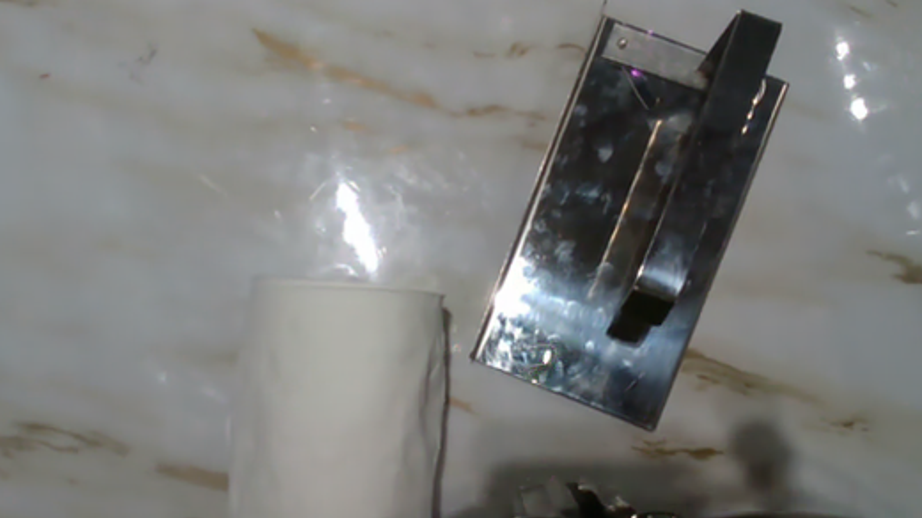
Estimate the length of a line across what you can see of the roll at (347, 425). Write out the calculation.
Actual span ≈ 8.8 cm
Edges: (235, 412), (439, 436)
Span in pixels = √((439 - 235)² + (436 - 412)²) = 205 px
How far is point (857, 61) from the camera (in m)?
0.403
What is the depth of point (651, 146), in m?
0.396
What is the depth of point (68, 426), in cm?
39.4
